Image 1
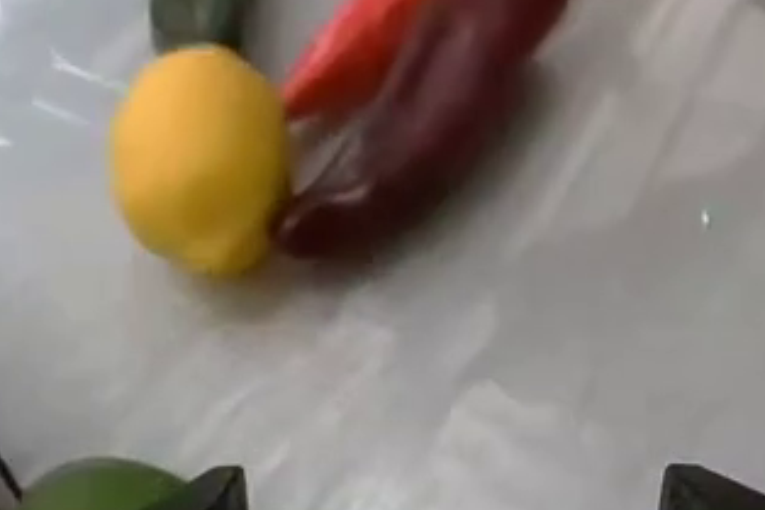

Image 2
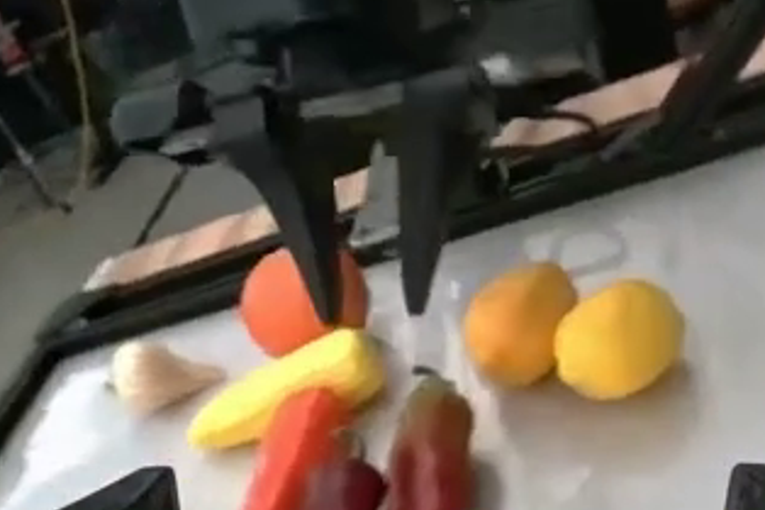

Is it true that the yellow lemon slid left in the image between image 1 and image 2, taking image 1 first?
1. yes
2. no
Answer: 2
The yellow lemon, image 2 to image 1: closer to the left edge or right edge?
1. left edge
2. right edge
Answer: 1
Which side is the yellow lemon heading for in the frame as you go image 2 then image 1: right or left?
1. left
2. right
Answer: 1
